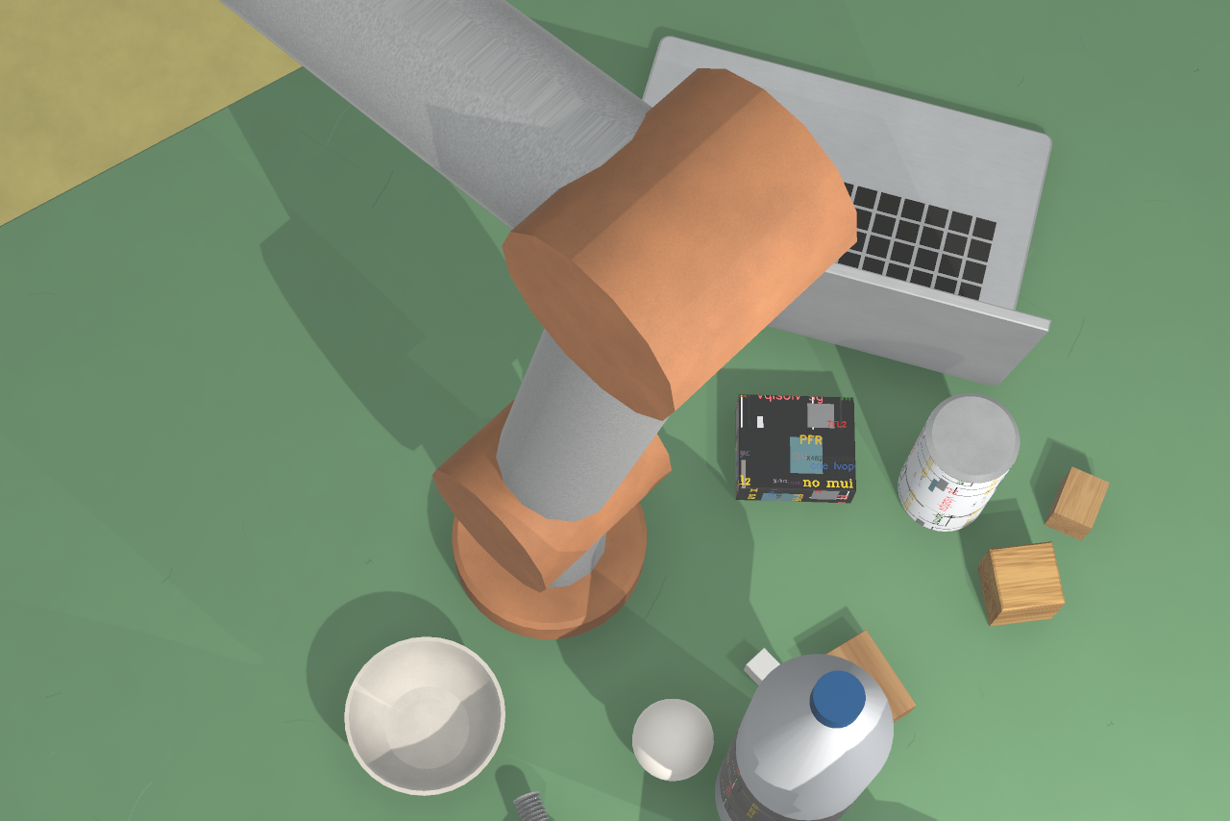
nearest to cam (the bottle at (805, 743)|the surface at (140, 588)) ... the bottle at (805, 743)
lens-to-block at (1076, 504) distance ... 1.54 m
the surface at (581, 712) observed depth ... 1.50 m
the surface at (639, 481) distance from lens ... 1.36 m
